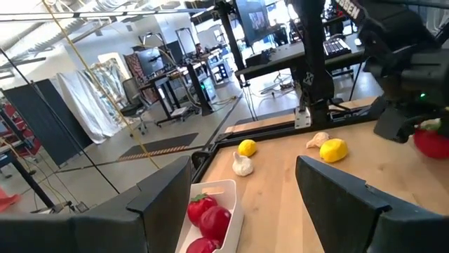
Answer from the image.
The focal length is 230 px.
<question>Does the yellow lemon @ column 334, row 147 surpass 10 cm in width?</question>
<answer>nope</answer>
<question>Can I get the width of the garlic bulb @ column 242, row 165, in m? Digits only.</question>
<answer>0.054</answer>
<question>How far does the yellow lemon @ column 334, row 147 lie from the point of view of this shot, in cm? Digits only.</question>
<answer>53.4</answer>
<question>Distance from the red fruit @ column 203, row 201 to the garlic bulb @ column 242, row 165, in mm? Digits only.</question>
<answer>175</answer>
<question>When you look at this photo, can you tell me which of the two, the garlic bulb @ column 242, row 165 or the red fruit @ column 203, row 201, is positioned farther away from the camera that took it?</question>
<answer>garlic bulb</answer>
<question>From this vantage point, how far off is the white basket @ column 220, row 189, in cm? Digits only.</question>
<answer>50.8</answer>
